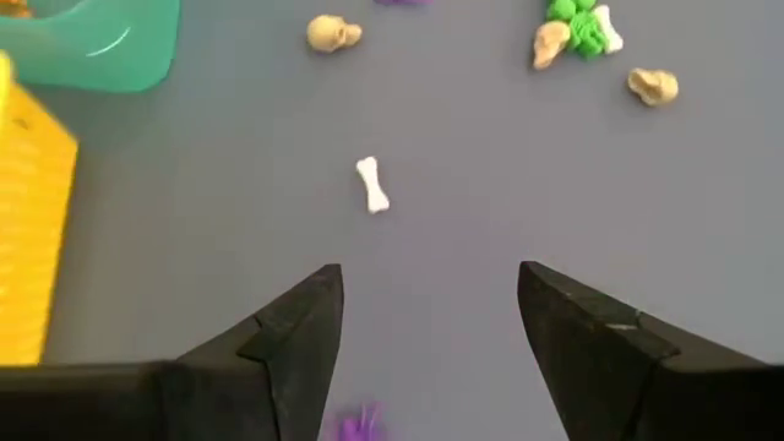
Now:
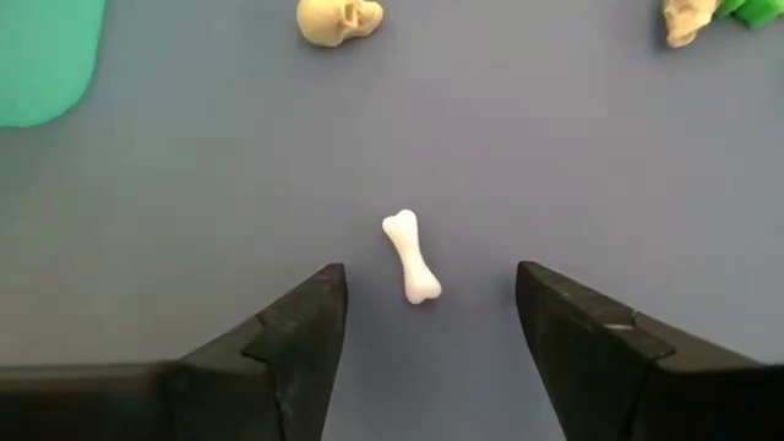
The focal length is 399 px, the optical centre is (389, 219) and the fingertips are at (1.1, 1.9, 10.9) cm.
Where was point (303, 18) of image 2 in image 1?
[311, 33]
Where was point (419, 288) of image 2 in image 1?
[376, 204]
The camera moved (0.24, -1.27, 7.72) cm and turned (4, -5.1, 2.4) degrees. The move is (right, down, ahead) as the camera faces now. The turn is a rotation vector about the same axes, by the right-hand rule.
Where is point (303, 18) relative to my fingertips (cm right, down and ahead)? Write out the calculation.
Match in image 1: (311, 33)
Lens distortion: small
Without the rotation = (311, 33) rotated by (-4, 5.1, -2.4) degrees = (342, 71)
Parallax in y = 71 - 18 = 53 px
Pixels from centre = 71 - 219 = -148 px
Depth = (focal length · move down - pixels from centre · move ahead) / parallax = (399 · (-1.27) - (-148) · 7.72) / 53 = (-506.73 - (-1142.56)) / 53 = 635.83 / 53 = 12.0 cm
Right of the camera = (x - centre x) · depth / focal length = (303 - 389) · 12.0 / 399 = -2.6 cm
Down from the camera = (y - centre y) · depth / focal length = (18 - 219) · 12.0 / 399 = -6.0 cm
From the fingertips = (right, down, depth) - fingertips = (-2.6, -6.0, 12.0) - (1.1, 1.9, 10.9) = (-3.7, -7.9, 1.1) cm
Between the fingers? no
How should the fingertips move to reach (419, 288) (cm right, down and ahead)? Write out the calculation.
Match in image 1: (376, 204)
Lens distortion: small
Without the rotation = (376, 204) rotated by (-4, 5.1, -2.4) degrees = (412, 232)
Parallax in y = 232 - 288 = -56 px
Pixels from centre = 232 - 219 = 13 px
Depth = (focal length · move down - pixels from centre · move ahead) / parallax = (399 · (-1.27) - 13 · 7.72) / (-56) = (-506.73 - 100.36) / (-56) = -607.09 / (-56) = 10.8 cm
Right of the camera = (x - centre x) · depth / focal length = (419 - 389) · 10.8 / 399 = 0.8 cm
Down from the camera = (y - centre y) · depth / focal length = (288 - 219) · 10.8 / 399 = 1.9 cm
From the fingertips = (right, down, depth) - fingertips = (0.8, 1.9, 10.8) - (1.1, 1.9, 10.9) = (-0.3, 0.0, -0.1) cm
Between the fingers? yes
